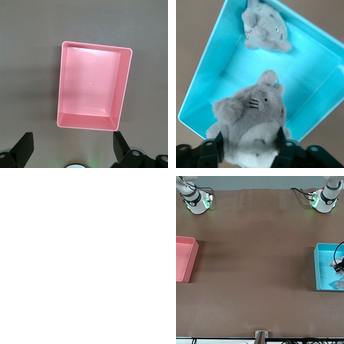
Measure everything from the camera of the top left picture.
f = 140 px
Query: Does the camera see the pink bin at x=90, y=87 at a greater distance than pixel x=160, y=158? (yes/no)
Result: Yes.
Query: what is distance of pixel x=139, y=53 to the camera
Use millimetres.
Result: 561 mm.
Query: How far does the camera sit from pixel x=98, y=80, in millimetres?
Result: 585 mm.
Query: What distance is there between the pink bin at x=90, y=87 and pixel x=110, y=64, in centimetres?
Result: 13.0 cm.
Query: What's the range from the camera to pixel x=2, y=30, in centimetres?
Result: 52.0 cm.
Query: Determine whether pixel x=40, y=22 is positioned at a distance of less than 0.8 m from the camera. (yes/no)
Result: Yes.
